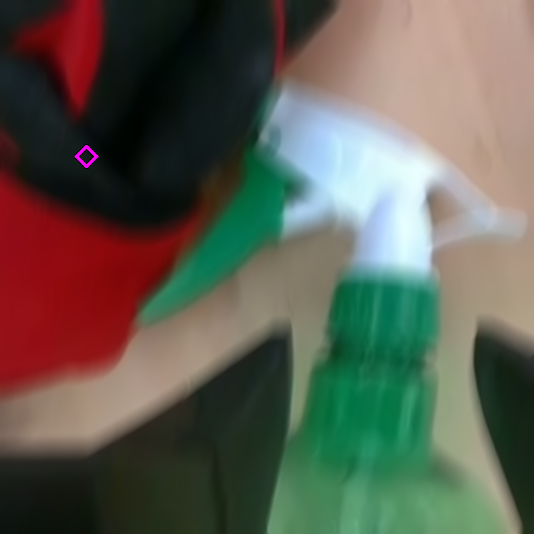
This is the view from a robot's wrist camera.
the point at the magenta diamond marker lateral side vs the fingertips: left
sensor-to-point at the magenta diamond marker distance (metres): 0.10
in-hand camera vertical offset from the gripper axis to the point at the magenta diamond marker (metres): 0.04 up
